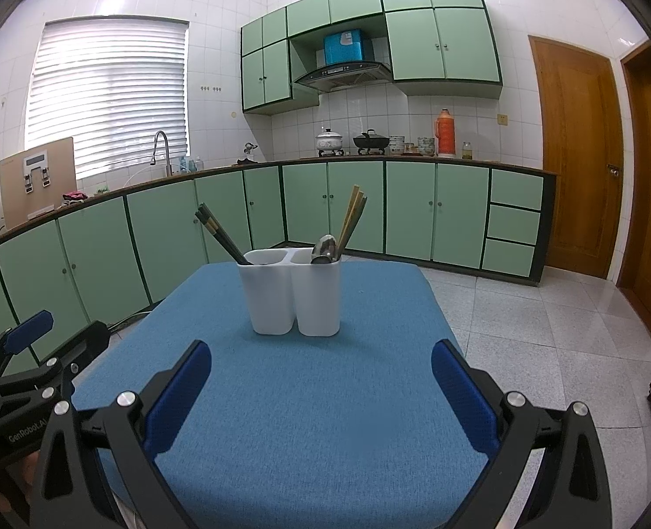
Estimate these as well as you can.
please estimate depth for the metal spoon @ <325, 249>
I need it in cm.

~36.3 cm

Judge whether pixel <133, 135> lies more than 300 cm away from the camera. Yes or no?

no

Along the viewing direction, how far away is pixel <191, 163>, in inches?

~76.6 in

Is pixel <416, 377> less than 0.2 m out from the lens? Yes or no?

no

